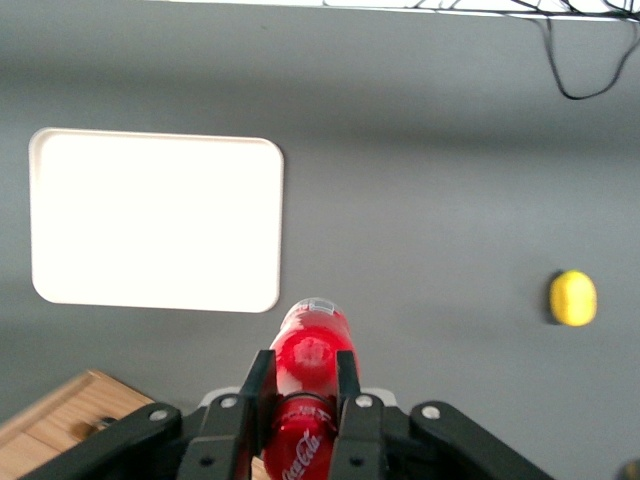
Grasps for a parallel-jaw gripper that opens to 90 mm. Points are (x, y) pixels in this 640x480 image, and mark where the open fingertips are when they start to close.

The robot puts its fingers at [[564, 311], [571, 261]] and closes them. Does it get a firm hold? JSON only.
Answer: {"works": false, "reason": "finger_hits_object"}

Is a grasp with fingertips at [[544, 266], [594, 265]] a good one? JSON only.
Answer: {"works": false, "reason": "slips"}

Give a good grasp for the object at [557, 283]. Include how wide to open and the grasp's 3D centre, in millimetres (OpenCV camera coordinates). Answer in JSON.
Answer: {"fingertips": [[555, 322], [571, 267]], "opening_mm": 90, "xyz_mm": [373, 87, 598]}

